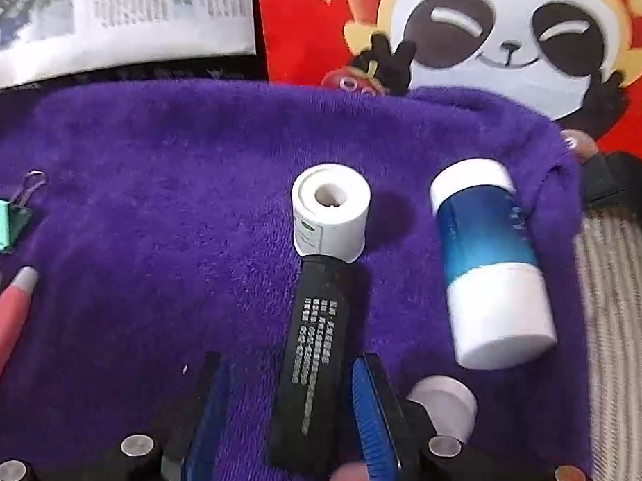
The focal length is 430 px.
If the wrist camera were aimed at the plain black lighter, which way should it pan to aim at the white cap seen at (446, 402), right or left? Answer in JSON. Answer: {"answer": "right"}
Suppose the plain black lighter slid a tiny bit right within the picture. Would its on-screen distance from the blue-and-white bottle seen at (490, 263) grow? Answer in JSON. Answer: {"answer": "no"}
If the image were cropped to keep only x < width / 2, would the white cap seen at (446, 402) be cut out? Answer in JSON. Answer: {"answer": "yes"}
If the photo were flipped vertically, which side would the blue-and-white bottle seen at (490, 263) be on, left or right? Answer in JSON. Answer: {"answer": "right"}
